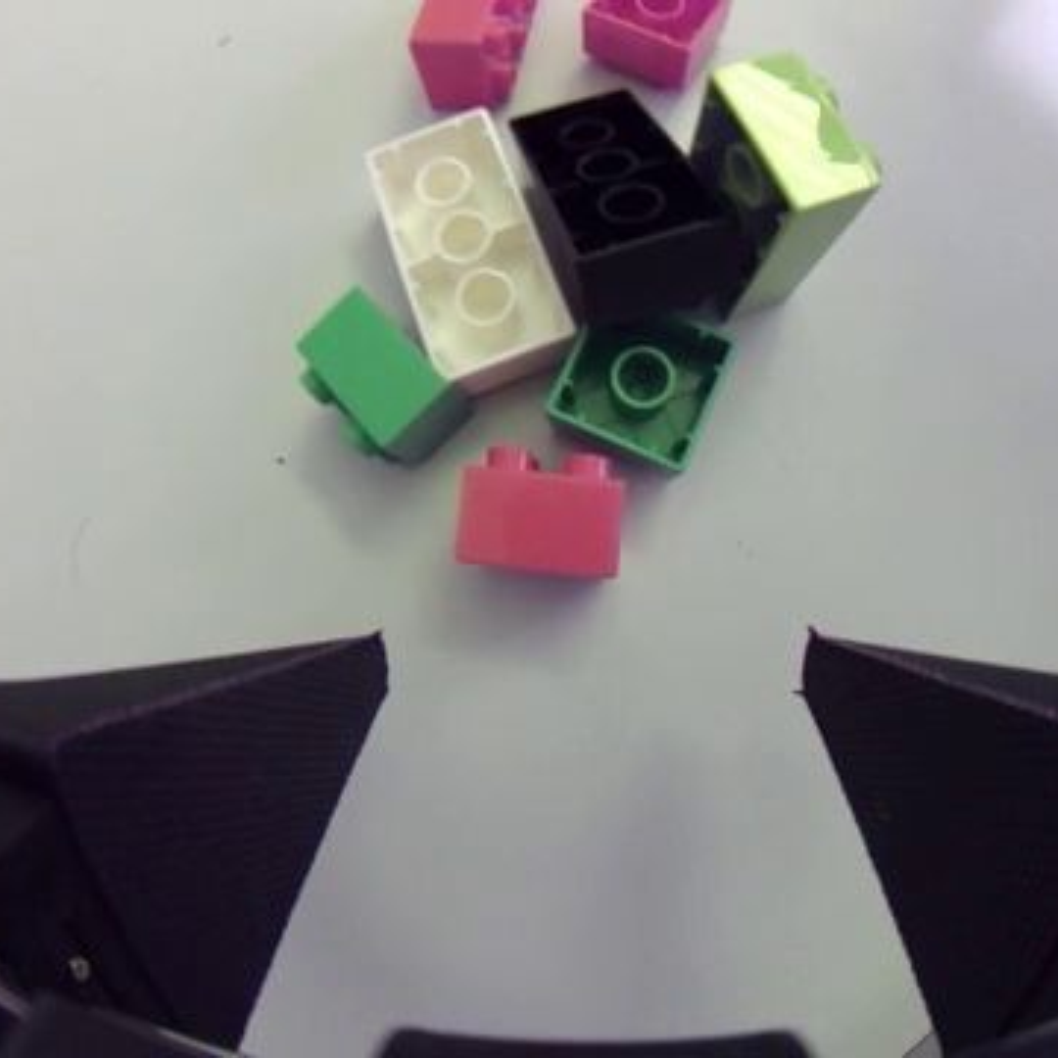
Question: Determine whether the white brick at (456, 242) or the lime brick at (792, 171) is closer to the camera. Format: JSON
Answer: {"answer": "lime brick"}

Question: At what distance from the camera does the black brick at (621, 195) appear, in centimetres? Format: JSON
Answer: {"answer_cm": 12.7}

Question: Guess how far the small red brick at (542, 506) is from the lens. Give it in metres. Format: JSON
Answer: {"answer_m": 0.127}

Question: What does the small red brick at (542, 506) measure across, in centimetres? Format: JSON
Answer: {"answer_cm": 2.0}

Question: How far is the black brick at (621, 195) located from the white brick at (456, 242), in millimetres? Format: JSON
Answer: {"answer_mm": 39}

